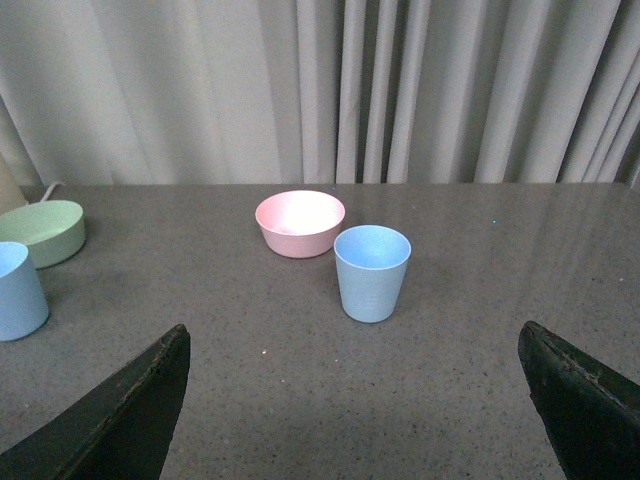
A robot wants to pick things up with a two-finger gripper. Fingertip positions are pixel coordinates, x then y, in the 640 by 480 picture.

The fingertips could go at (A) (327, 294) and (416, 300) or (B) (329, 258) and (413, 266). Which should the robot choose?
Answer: B

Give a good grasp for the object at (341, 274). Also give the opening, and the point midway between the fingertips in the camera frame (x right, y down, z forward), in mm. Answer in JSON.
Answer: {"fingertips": [[327, 265], [414, 272]], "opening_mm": 90, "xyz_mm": [52, 25, 415]}

